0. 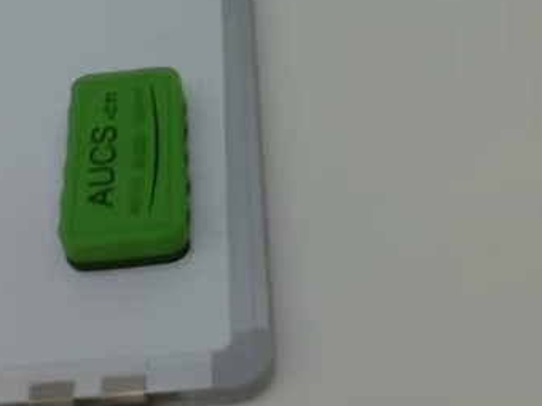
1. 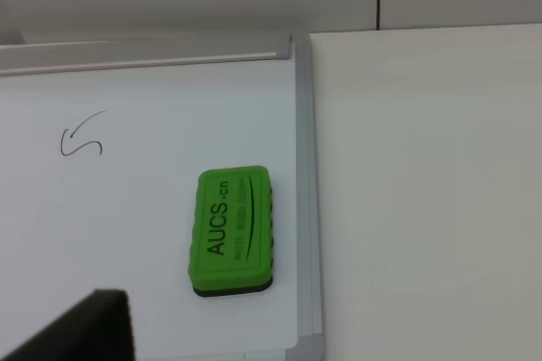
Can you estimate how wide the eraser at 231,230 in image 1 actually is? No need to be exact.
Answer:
0.06 m
